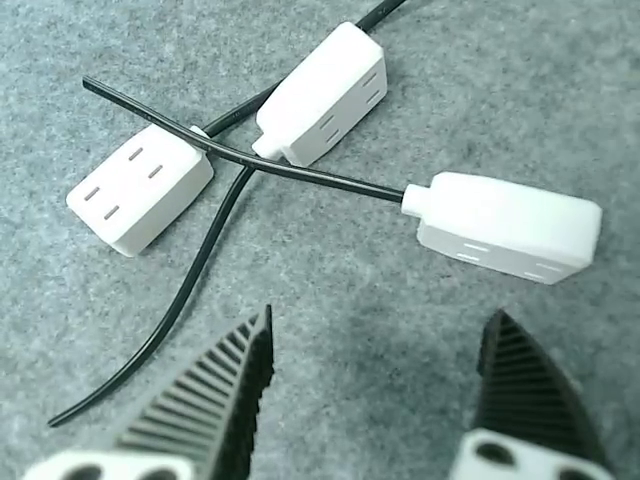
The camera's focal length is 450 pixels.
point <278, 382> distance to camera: 0.16 meters
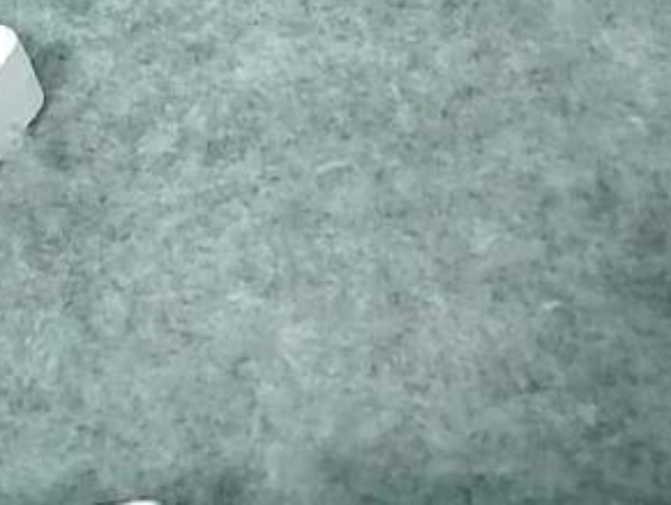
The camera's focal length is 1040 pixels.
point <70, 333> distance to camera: 0.19 meters
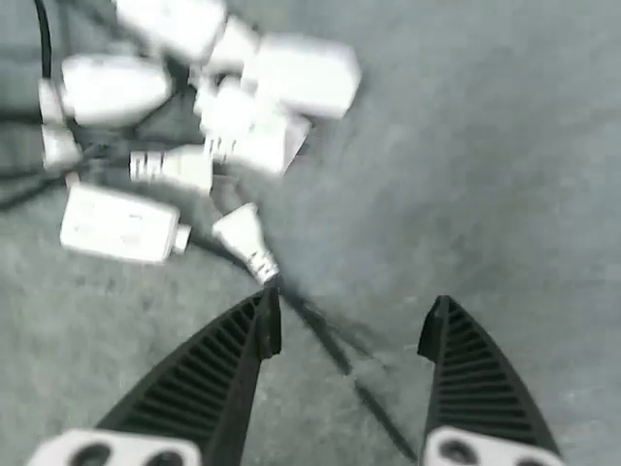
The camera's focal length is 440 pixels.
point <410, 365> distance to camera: 0.25 meters
